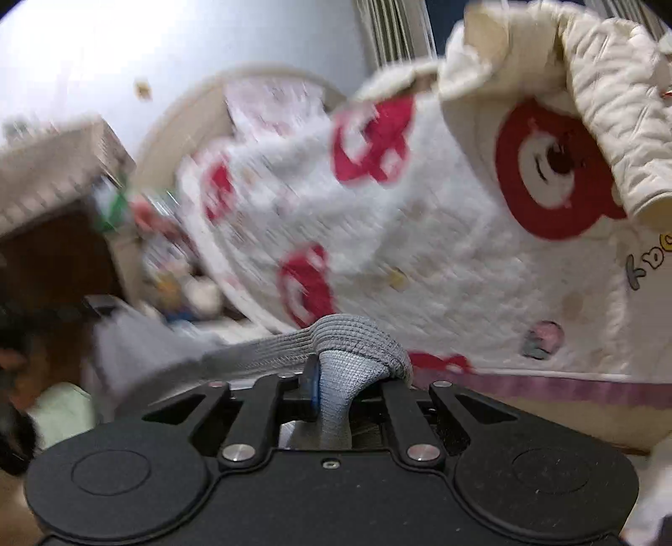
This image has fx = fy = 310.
Which sits in front relative to the camera, the spot at pixel column 209, row 40 or the spot at pixel column 523, row 270?

the spot at pixel column 523, row 270

Report the depth difference of the spot at pixel column 203, row 179 with respect to the spot at pixel column 83, row 264. Use mm.

371 mm

Is the spot at pixel column 166, row 273 nearer the camera than the spot at pixel column 179, row 194, or is it the reverse?

the spot at pixel column 166, row 273

Estimate how far the spot at pixel column 203, row 179 lies from the spot at pixel column 209, row 40 in the physical scene. Use mm.

1022 mm

So how far away from us is the spot at pixel column 171, row 158 in this picture in mm?

1245 mm

What's the distance between the spot at pixel column 171, row 158 and the spot at pixel column 523, row 270 in mm?

1468 mm

What distance is there between the spot at pixel column 83, row 264 and the spot at pixel column 166, row 273 in mm?

299 mm

